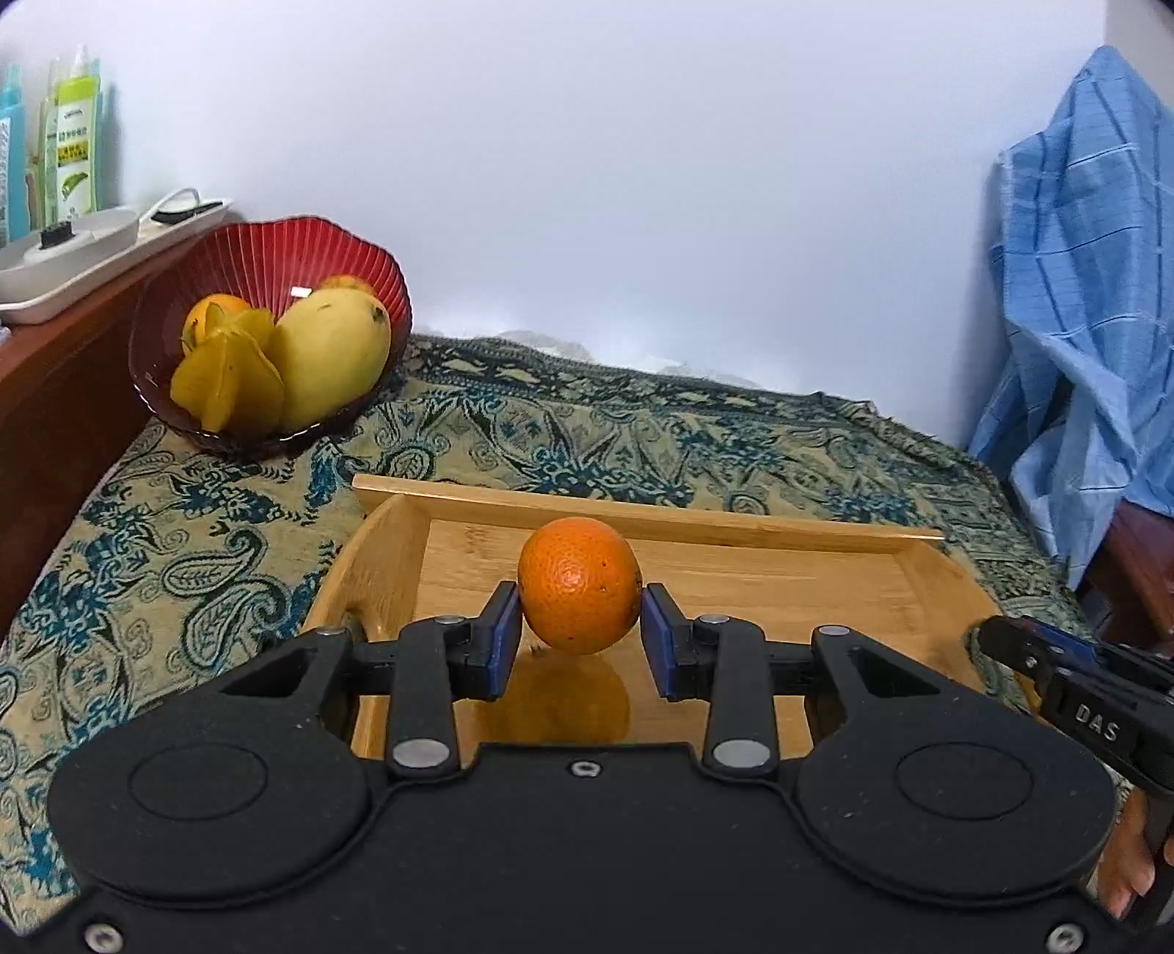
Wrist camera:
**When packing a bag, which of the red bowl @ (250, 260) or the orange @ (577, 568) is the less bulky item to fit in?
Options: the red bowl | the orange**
the orange

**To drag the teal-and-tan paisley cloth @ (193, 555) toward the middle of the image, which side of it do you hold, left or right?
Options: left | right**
right

